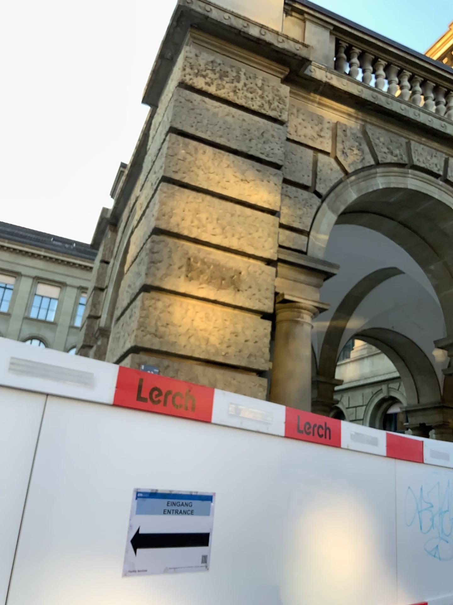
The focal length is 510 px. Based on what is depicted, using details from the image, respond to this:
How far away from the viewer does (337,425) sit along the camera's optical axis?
287 cm

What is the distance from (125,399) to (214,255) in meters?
2.57

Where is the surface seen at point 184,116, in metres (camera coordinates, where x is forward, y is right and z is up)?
(4.70, -0.39, 1.67)

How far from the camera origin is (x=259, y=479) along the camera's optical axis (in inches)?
93.2

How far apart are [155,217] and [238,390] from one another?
62.8 inches

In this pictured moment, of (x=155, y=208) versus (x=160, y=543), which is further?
(x=155, y=208)

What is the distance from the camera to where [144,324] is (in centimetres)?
401

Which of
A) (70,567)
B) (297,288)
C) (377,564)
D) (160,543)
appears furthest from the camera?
(297,288)

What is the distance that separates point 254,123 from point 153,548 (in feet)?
13.4

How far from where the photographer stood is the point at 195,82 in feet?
15.8

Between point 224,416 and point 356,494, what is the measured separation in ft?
3.78

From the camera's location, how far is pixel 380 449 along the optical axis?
3143mm

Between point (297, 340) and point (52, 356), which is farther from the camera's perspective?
point (297, 340)

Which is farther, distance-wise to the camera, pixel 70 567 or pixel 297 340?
pixel 297 340

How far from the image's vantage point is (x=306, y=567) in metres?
2.50

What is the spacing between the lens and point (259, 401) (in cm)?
246

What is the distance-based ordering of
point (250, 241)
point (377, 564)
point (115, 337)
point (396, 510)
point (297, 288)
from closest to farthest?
point (377, 564) < point (396, 510) < point (115, 337) < point (250, 241) < point (297, 288)

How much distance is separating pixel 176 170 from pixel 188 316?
1.34 meters

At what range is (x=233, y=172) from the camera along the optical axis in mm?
4688

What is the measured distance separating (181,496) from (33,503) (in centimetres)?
62

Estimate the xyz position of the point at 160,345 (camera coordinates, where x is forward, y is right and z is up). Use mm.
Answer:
(3938, -507, -380)

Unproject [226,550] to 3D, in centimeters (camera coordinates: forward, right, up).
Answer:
(214, 0, -107)

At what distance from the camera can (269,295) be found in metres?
4.44
